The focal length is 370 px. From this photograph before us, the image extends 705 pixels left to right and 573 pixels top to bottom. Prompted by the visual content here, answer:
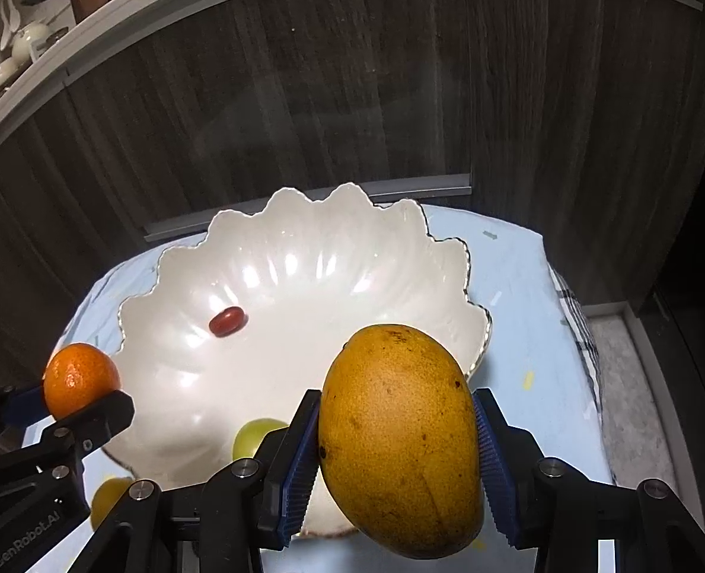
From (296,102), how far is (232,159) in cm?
13.3

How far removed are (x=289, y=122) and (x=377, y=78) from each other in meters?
0.131

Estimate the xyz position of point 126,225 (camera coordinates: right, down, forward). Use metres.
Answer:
(-0.432, -0.117, 0.594)

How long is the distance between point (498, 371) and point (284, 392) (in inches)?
6.09

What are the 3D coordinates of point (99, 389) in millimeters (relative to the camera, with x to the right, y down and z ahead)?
(-118, 45, 134)

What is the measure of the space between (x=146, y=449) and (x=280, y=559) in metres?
0.117

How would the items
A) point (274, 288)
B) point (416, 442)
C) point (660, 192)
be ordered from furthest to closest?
point (660, 192) → point (274, 288) → point (416, 442)

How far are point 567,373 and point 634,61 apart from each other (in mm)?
441

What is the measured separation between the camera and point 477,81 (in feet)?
1.273

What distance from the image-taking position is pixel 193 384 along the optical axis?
0.278 meters

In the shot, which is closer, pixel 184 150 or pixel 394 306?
pixel 394 306

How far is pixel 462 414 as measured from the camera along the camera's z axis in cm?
9.3

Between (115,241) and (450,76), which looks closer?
(450,76)

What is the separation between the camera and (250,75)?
1.323ft

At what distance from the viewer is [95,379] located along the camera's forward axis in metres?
0.134

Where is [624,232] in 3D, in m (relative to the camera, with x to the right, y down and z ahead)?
(0.491, -0.105, 0.529)

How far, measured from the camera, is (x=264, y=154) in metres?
0.492

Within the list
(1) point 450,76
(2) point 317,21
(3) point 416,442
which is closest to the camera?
(3) point 416,442

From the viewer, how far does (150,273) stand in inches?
15.82

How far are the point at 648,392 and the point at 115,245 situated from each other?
1.193m

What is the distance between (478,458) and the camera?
0.296ft

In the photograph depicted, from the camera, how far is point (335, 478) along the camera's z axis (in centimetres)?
9.1

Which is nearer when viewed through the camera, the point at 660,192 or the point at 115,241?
the point at 660,192
